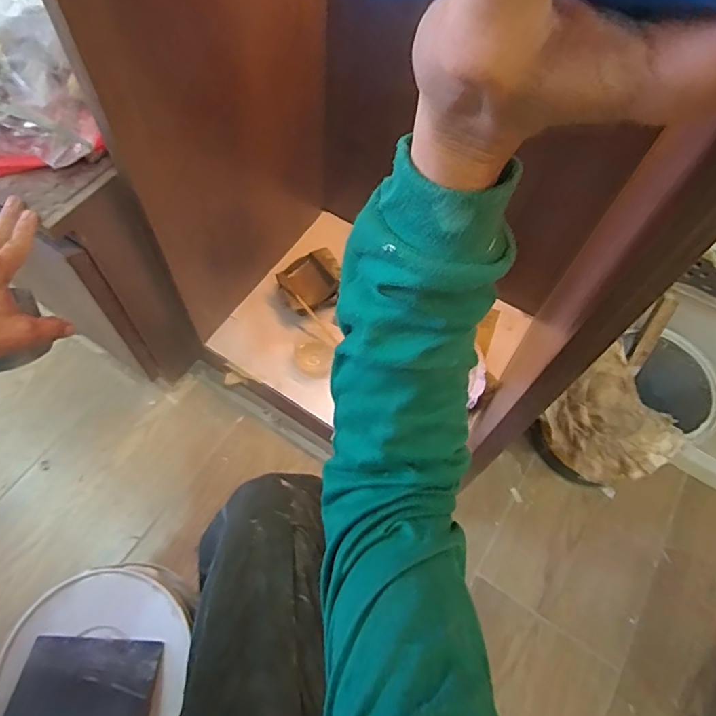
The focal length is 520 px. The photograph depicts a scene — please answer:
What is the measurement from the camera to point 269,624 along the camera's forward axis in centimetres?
41.9

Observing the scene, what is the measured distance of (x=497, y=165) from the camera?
19.6 centimetres

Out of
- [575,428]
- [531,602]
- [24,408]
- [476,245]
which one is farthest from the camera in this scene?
[24,408]

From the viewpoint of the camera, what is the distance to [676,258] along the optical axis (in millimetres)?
240

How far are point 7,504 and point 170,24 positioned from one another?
26.84 inches

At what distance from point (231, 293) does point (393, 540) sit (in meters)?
0.594

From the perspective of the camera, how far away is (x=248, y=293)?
0.827 metres

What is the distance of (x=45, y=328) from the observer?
43.9cm

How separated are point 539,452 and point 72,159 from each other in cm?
75.0

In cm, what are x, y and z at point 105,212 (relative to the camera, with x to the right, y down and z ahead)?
(-26.0, -15.0, 51.6)

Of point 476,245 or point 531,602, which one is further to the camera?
point 531,602

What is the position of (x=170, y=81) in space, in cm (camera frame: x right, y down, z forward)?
(-17.8, -26.2, 47.0)

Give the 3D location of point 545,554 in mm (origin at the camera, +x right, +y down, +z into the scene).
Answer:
(263, 275, 756)

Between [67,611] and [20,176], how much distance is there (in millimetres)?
420

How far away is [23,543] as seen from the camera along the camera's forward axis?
72.2 cm

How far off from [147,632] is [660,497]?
0.697 meters

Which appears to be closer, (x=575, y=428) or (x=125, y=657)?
(x=125, y=657)

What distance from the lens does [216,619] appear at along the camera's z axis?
16.68 inches

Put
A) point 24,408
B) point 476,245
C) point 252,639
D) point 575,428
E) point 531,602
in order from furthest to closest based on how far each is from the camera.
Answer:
point 24,408
point 531,602
point 575,428
point 252,639
point 476,245

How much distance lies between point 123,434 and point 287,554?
0.479 m

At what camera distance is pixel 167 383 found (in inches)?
33.04

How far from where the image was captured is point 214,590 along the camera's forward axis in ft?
1.450
